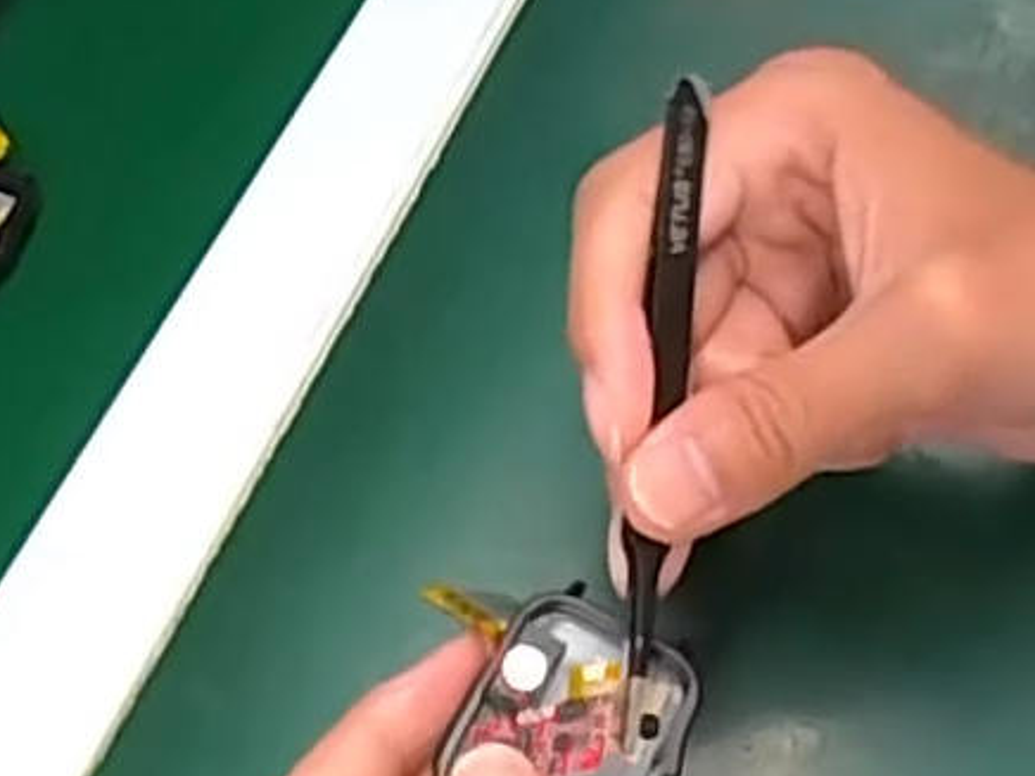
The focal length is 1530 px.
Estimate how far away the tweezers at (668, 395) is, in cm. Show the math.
Edge pixels: (690, 78), (634, 681)
True span parallel to the image plane ≈ 10.6 cm
Span in the image = √((690 - 634)² + (681 - 78)²) = 606 px
Depth = focal length · true span / span in the image = 1530 · 10.6 / 606 = 26.8 cm
